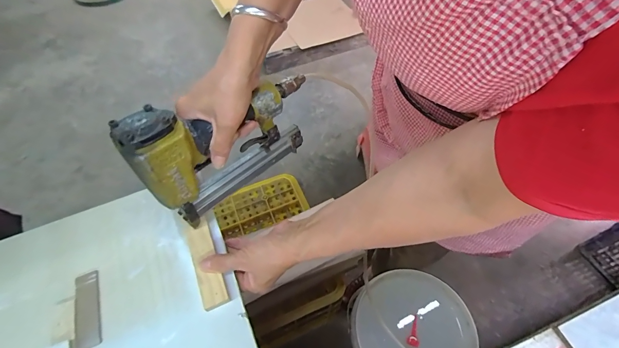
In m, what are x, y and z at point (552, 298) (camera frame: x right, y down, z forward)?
(0.851, 0.439, 1.060)

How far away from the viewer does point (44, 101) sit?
5.189ft

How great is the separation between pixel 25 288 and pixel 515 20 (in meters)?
0.565

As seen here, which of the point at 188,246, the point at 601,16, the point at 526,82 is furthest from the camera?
the point at 188,246

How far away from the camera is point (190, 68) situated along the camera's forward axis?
68.12 inches

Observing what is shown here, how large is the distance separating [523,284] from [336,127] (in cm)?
98.4

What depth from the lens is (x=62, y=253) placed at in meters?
0.412

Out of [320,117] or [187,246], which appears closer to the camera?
[187,246]

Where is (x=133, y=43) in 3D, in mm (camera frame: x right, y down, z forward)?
(-1116, -826, 1918)

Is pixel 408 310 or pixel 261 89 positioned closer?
pixel 261 89

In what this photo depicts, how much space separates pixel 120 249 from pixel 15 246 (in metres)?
0.146

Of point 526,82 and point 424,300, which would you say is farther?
point 424,300

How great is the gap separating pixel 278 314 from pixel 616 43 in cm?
78.2

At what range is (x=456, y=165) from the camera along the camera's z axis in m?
0.238

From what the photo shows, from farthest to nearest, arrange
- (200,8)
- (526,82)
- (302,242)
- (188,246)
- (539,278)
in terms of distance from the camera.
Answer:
1. (200,8)
2. (539,278)
3. (188,246)
4. (302,242)
5. (526,82)

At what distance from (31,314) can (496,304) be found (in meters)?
1.213

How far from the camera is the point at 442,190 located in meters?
0.247

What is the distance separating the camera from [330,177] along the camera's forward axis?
130.4 cm

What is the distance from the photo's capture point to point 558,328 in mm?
376

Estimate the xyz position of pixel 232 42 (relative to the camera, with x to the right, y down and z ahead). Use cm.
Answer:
(-8.2, -14.0, 32.3)

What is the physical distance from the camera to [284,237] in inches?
14.60

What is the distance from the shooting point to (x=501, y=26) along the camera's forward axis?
138mm

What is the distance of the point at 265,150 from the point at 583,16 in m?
0.374
